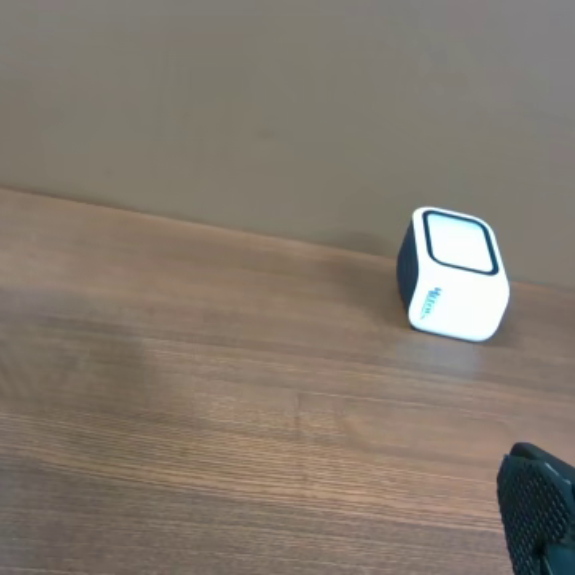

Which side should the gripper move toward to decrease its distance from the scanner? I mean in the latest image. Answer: Right.
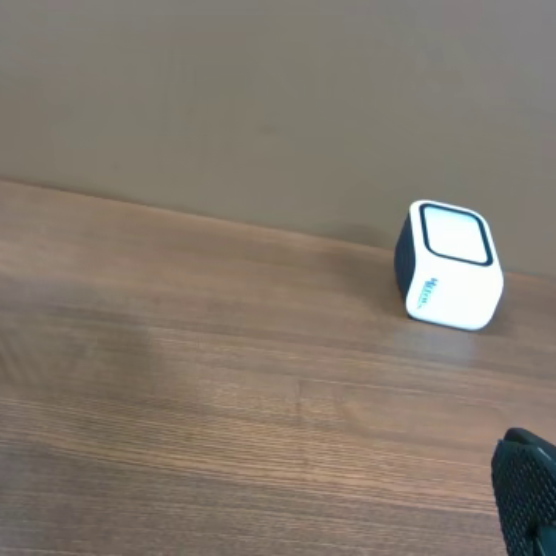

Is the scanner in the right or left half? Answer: Right.
